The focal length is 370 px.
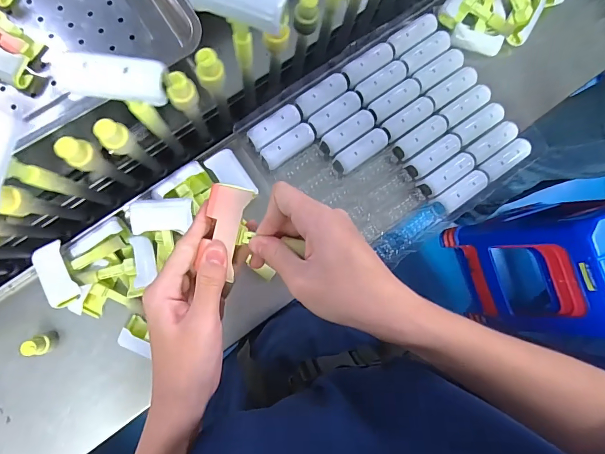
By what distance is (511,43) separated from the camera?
0.574m

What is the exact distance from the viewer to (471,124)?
20.44 inches

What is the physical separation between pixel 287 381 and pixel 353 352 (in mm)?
68

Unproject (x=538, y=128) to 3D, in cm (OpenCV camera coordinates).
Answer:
(55.3, -23.2, 86.9)

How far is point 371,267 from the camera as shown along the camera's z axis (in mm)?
251

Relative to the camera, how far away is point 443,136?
52.2 cm

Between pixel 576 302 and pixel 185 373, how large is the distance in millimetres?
974

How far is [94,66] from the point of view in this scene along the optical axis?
0.267m

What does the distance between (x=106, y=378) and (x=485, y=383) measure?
1.572 feet

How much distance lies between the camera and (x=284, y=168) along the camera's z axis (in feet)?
1.659

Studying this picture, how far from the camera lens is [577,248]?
0.850 m

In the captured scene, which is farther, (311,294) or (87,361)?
(87,361)

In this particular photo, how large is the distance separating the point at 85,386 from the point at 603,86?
1.022m

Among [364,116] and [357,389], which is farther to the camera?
[364,116]

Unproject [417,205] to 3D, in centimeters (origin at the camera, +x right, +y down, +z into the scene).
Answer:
(15.8, -2.9, 51.1)

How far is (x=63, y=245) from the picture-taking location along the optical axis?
0.478 metres

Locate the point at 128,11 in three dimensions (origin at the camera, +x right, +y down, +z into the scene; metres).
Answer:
(-0.227, -0.281, 0.484)

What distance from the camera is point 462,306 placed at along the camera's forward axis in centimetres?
138.2

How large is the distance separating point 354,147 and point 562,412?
36.1cm

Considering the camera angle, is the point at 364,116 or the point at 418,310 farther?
the point at 364,116

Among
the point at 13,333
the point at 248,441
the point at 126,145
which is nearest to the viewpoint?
the point at 248,441

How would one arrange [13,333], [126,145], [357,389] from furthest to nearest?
[13,333]
[126,145]
[357,389]

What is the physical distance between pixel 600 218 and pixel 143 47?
0.947 m
